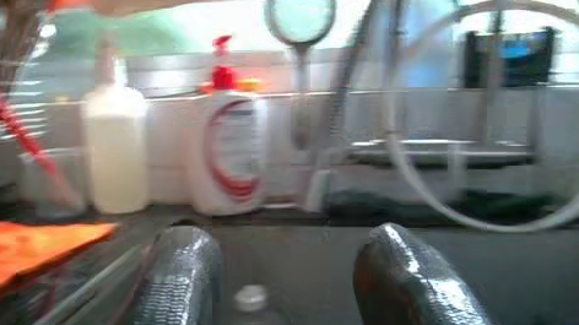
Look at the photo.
What is the true length of the small bottle located at (113,108), not its size in pixels?
7.4 inches
Let's figure out how wide the small bottle located at (113,108) is.
2.6 inches
At what distance from the camera does the small bottle located at (113,108) appear?
21.5 inches
